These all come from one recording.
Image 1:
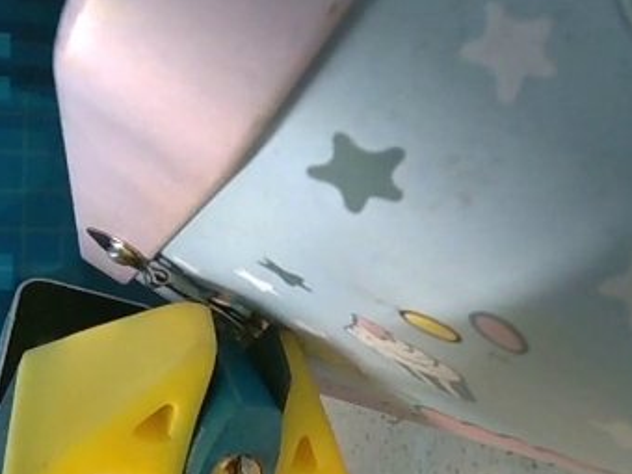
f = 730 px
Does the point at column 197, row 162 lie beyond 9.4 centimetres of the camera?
nope
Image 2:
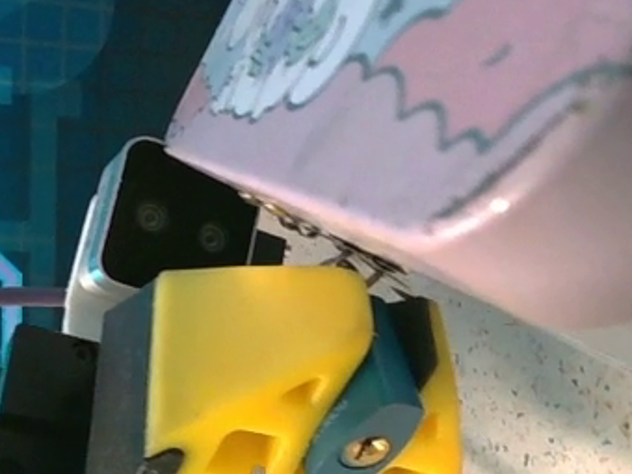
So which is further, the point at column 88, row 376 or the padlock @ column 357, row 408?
the point at column 88, row 376
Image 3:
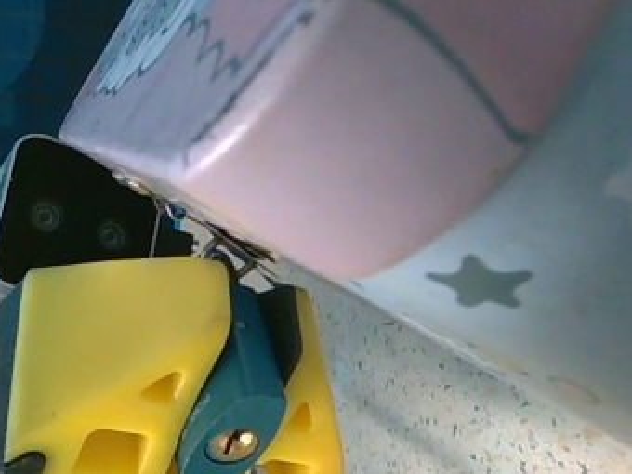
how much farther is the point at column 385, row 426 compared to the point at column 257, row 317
roughly 17.1 centimetres
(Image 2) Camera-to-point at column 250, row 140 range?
roughly 10.6 centimetres
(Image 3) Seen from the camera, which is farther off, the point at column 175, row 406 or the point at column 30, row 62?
the point at column 30, row 62
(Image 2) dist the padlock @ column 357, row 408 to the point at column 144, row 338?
roughly 4.0 centimetres
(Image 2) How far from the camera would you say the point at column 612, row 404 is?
roughly 20.0 centimetres
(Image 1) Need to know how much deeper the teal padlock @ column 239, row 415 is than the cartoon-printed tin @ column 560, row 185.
roughly 4.7 centimetres
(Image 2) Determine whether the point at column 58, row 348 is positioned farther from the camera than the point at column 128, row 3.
nope
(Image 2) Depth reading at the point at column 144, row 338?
roughly 12.4 centimetres
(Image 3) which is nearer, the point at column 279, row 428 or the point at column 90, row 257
the point at column 279, row 428
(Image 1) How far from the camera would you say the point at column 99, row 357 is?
roughly 11.1 centimetres
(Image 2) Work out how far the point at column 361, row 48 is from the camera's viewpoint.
roughly 7.7 centimetres
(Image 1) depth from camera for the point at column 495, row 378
roughly 7.5 centimetres
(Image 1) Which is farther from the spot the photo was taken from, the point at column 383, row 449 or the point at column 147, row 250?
the point at column 383, row 449
